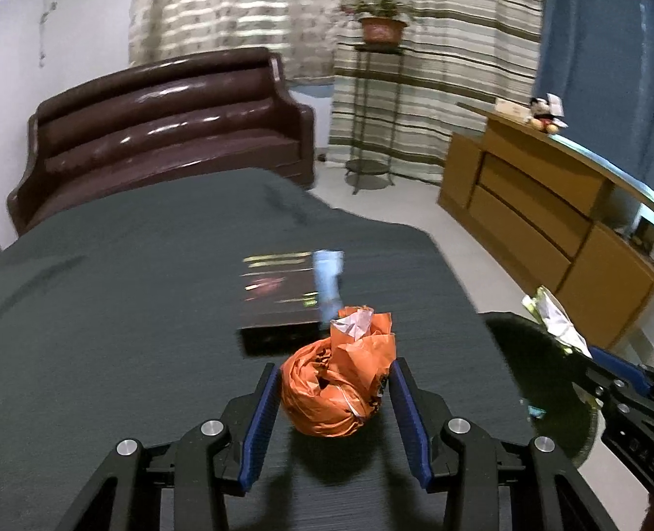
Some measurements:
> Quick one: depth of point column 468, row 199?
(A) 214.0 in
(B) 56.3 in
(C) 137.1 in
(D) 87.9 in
(B)
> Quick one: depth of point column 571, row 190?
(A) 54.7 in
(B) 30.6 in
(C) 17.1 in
(B)
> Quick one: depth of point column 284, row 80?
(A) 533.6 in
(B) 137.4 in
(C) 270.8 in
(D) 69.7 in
(D)
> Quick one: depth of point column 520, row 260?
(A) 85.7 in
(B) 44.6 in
(B)
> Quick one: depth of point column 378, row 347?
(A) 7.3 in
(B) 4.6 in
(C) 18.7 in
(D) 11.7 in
(B)
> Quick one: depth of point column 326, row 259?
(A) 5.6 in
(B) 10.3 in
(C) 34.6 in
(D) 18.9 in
(B)
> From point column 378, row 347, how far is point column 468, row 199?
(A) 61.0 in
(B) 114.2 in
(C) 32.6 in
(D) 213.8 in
(A)
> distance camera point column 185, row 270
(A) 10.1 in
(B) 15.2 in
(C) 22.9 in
(A)
